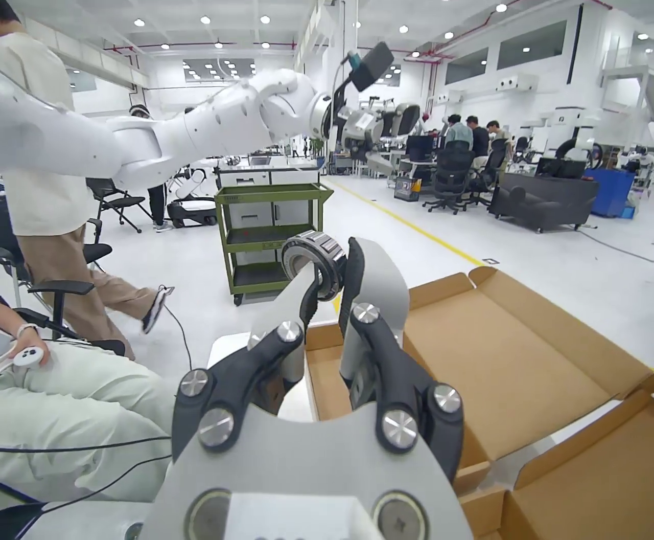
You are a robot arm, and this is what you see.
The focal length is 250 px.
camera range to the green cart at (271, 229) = 176 cm
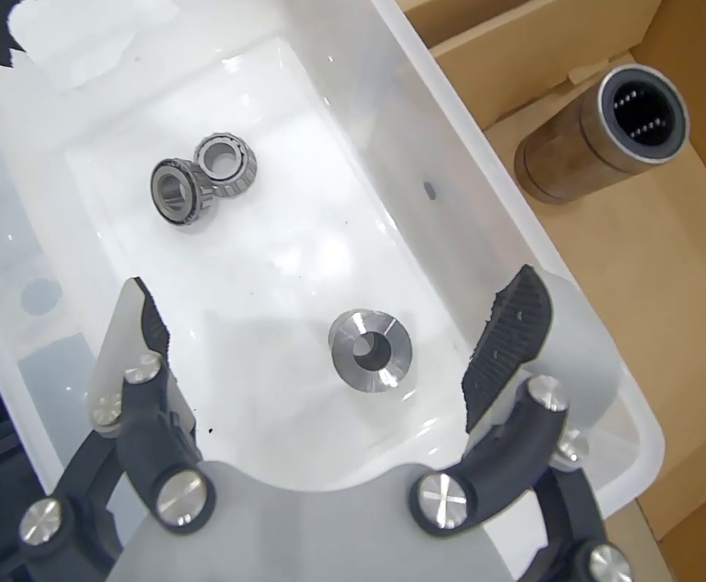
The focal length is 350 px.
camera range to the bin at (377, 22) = 12 cm
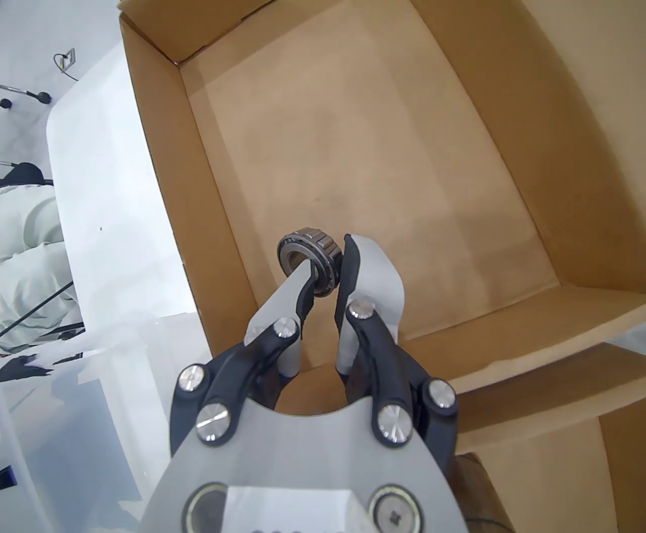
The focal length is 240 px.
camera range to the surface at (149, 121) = 16 cm
